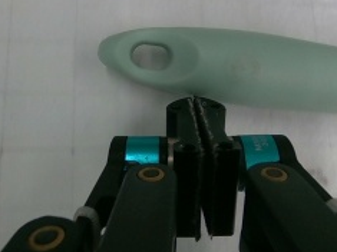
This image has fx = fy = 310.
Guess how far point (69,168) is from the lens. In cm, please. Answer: 10.6 cm
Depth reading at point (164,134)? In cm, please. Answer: 9.9 cm
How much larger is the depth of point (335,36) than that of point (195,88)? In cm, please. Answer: 2.9 cm
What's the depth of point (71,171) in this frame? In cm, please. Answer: 10.6 cm
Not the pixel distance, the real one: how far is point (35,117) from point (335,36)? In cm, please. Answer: 12.1 cm
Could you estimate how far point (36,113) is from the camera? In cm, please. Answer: 10.8 cm
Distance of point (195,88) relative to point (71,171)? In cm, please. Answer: 5.1 cm
